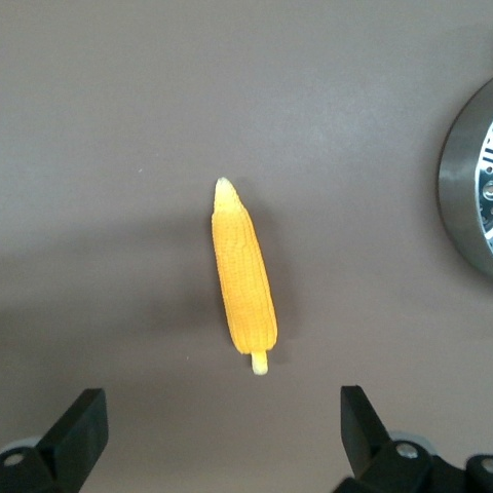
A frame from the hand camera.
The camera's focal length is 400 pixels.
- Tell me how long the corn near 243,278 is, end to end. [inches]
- It's about 8.2 in long.
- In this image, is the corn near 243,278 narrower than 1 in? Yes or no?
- No.
